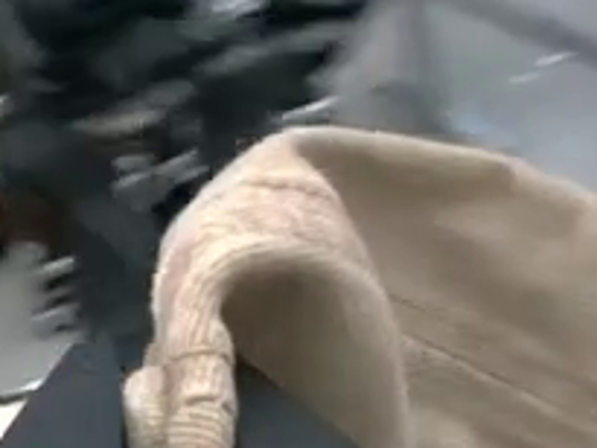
I want to know how far the spot at x=205, y=138 is from the camera.
(1) 311mm
(2) 166mm

1

From where the camera stands, is the spot at x=21, y=370 or the spot at x=572, y=27 closer?
(1) the spot at x=21, y=370
(2) the spot at x=572, y=27

1

Quick one: the spot at x=473, y=91 or the spot at x=278, y=242, which is farther out from the camera?
(1) the spot at x=278, y=242
(2) the spot at x=473, y=91

2

